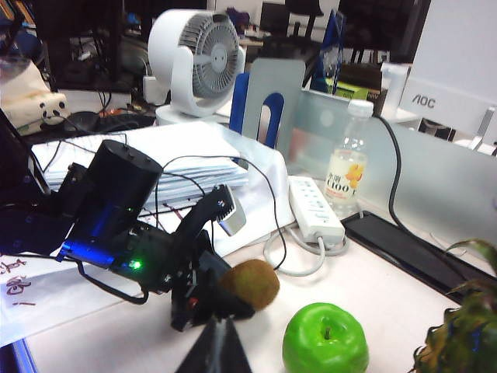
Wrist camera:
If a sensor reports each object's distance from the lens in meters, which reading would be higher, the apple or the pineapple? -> the apple
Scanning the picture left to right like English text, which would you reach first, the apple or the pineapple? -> the apple
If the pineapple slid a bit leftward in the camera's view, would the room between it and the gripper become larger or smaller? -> smaller
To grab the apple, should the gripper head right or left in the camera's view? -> right
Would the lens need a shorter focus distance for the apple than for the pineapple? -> no
